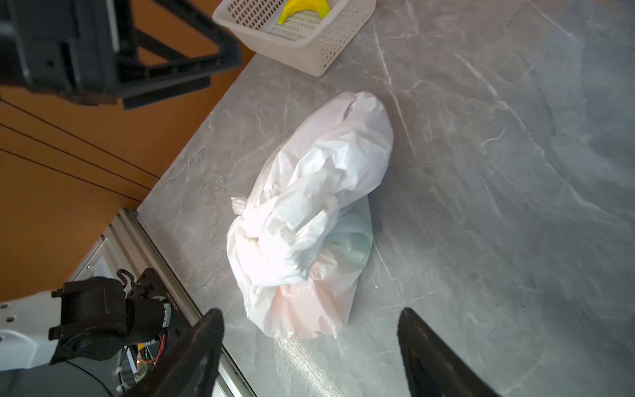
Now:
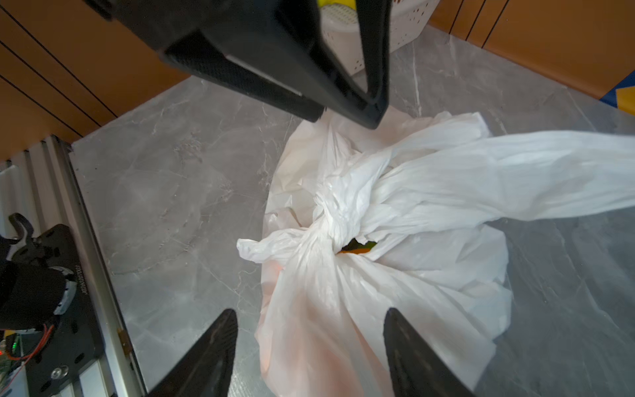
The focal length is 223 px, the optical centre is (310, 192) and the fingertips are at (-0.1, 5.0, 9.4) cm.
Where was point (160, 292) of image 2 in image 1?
[224, 295]
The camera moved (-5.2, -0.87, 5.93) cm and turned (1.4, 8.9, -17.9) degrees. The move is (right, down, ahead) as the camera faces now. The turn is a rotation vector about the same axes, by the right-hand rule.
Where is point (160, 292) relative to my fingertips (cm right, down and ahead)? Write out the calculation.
Match in image 1: (224, 295)
Lens distortion: small, but non-square pixels can throw off triangulation
Depth ≈ 27.5 cm
Right of the camera ≈ -18.5 cm
Down from the camera ≈ 11.6 cm
From the fingertips = (right, down, depth) - fingertips = (-18.5, 11.6, 27.5) - (-0.1, 5.0, 9.4) = (-18.4, 6.6, 18.1) cm
Between the fingers? no
